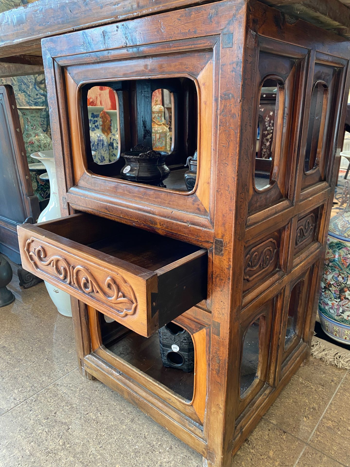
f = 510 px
<question>The tall ceramic vase at (50, 215) — depth? Give it in cm.</question>
<answer>~174.8 cm</answer>
<question>Please verify whether the lens is less than 40 cm from the open drawer at (116, 269). Yes or no?</question>
<answer>No</answer>
<question>Need the farther of the black carved stone vessel at (176, 347) and the point at (154, 47) from the camera.</question>
<answer>The black carved stone vessel at (176, 347)</answer>
<question>Does the point at (196, 9) fall at a range of less than 70 cm from the camera? Yes or no?</question>
<answer>No</answer>
<question>closer to camera: the point at (41, 327) or the point at (122, 283)?</question>
<answer>The point at (122, 283)</answer>
